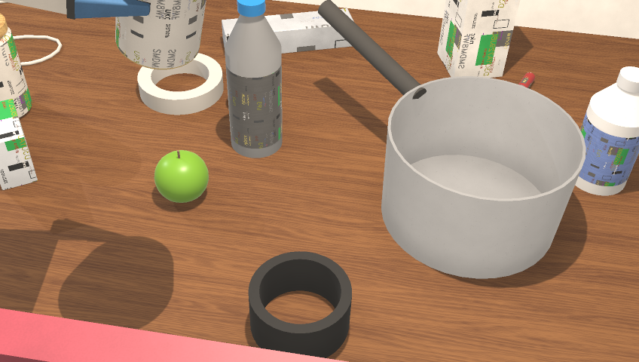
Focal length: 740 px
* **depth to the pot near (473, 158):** 89.1 cm
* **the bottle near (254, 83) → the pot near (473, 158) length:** 28.2 cm
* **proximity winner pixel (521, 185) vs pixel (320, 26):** pixel (521, 185)
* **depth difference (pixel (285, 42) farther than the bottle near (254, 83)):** 23.1 cm
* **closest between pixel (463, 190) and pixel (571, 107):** pixel (463, 190)
